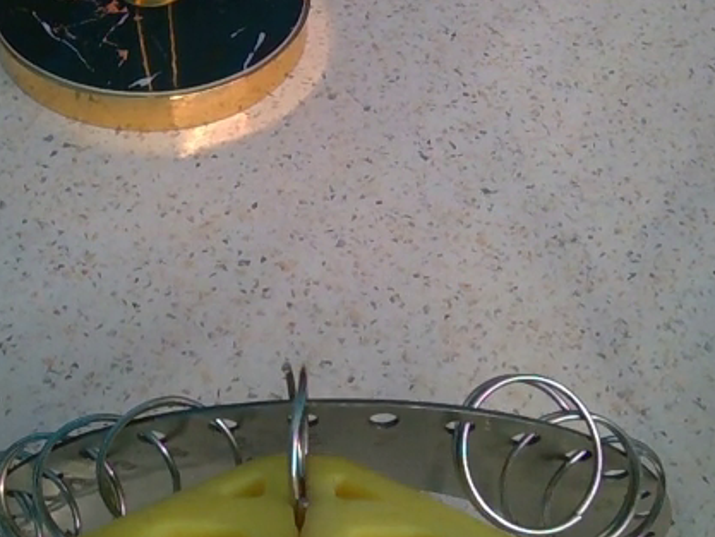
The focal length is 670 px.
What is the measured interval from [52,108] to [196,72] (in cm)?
6.7

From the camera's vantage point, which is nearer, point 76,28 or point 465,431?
point 465,431

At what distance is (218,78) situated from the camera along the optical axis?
0.924 ft

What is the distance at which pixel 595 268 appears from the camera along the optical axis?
0.934 feet

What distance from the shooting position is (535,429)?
0.421ft

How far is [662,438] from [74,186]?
245mm

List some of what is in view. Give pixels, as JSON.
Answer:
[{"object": "keyring", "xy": [465, 467]}]

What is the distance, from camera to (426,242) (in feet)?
0.913

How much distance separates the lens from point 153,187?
27.2 centimetres

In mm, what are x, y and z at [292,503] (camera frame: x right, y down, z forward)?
(-8, 27, 77)

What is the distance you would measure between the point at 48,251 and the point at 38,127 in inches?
2.58

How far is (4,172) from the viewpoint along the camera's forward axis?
26.4cm

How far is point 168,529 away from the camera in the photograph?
2.80 inches

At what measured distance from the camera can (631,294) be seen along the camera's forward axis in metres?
0.281

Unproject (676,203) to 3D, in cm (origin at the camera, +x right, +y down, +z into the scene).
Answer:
(14.1, -2.9, 31.0)

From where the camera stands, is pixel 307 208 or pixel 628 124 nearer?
pixel 307 208

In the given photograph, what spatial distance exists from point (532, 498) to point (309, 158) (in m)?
0.192

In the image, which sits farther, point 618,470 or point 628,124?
point 628,124
